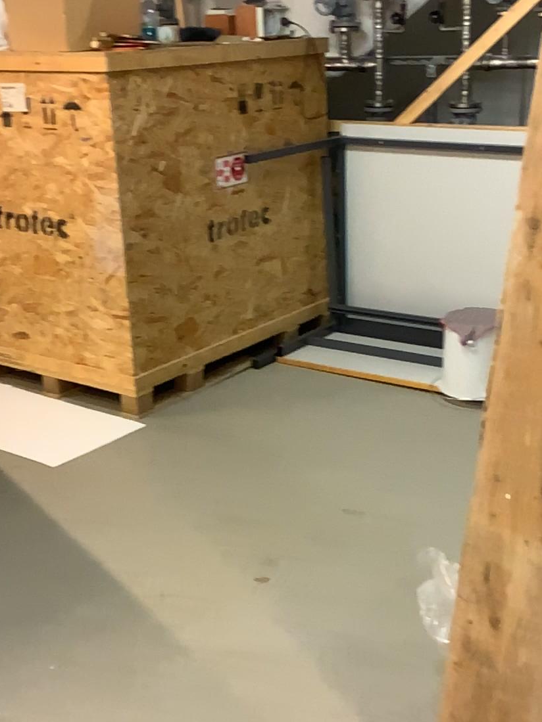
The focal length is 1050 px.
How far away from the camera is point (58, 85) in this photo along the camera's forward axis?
3892 mm

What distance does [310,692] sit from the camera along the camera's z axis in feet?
8.00

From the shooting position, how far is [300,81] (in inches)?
185

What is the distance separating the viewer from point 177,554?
3091mm

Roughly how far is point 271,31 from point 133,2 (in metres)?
0.93

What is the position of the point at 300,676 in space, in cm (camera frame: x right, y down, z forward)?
(7, 75, 249)

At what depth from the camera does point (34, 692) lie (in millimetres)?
2479

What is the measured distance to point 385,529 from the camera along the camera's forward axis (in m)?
3.19

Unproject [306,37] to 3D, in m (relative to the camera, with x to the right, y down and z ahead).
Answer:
(0.16, -1.50, 4.81)

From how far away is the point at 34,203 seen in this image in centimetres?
417

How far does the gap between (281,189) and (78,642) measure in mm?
2591

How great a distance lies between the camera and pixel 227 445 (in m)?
3.83

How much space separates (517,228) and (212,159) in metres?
2.65

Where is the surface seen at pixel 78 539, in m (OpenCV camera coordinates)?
(-0.58, 0.54, 3.19)

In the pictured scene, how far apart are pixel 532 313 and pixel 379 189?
316cm

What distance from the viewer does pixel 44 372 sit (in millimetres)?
4390
